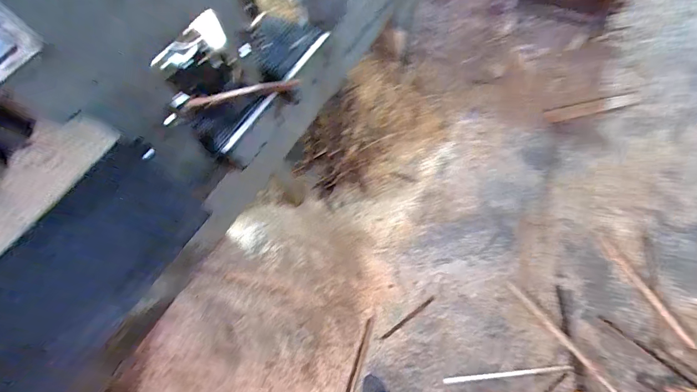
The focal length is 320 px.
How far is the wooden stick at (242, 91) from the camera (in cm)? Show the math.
Endpoints: (184, 103), (299, 82)
Actual size ≈ 26.4 cm
Size in pixels = √((299 - 184)² + (103 - 82)²) = 117 px
Distance from the camera = focal length × actual size / size in pixels = 320 × 26.4 / 117 = 72.2 cm
